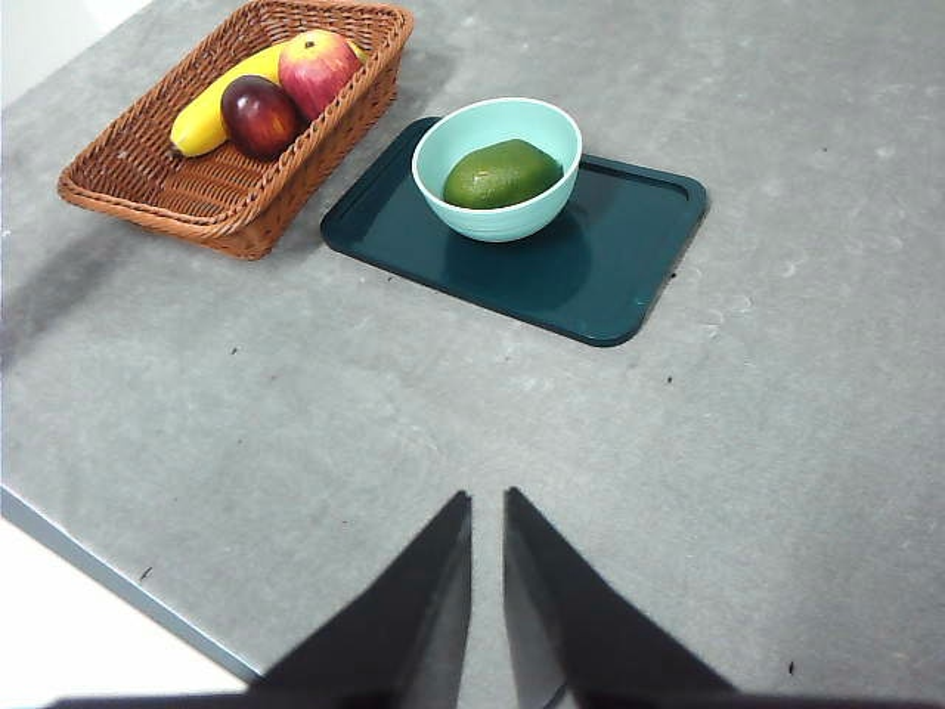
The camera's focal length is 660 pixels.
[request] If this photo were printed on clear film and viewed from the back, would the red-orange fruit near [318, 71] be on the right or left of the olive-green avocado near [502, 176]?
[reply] right
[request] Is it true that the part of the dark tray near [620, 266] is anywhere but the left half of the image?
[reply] yes
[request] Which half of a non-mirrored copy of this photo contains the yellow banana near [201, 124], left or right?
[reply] left
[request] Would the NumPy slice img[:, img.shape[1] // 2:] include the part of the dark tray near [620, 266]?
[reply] yes
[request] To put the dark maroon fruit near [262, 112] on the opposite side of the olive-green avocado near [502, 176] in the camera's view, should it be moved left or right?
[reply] right
